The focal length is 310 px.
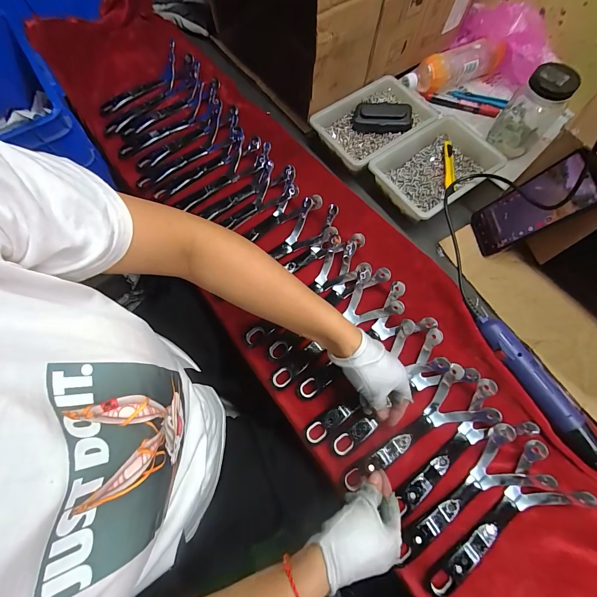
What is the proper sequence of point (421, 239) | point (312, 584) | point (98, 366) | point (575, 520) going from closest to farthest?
1. point (98, 366)
2. point (312, 584)
3. point (575, 520)
4. point (421, 239)

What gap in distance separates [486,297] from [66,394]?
552 mm

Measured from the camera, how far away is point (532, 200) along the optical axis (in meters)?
0.454

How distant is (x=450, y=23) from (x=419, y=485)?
0.837 metres

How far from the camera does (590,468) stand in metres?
0.402

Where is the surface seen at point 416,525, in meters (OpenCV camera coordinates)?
(0.149, 0.286, 0.388)

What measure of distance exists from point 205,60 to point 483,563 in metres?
0.992

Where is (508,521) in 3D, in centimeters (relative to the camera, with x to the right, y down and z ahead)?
(26.6, 28.2, 39.0)

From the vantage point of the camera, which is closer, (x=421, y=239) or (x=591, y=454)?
(x=591, y=454)

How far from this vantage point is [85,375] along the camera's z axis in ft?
0.698

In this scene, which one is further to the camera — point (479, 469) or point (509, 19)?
point (509, 19)

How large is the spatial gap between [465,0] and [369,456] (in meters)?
0.848

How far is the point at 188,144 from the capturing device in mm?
613

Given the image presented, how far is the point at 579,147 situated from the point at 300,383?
0.478 m

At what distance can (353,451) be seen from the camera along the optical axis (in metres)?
0.420

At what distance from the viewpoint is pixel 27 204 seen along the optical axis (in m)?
0.194

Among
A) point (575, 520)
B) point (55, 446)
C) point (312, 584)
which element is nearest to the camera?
point (55, 446)

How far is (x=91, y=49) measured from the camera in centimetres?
73.4

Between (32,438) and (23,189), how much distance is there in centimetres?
14.8

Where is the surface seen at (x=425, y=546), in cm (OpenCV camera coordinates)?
(15.7, 30.6, 38.0)

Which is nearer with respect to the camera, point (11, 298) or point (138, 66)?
point (11, 298)

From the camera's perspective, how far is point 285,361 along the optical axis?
0.465 metres

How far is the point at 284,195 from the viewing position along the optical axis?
543 mm
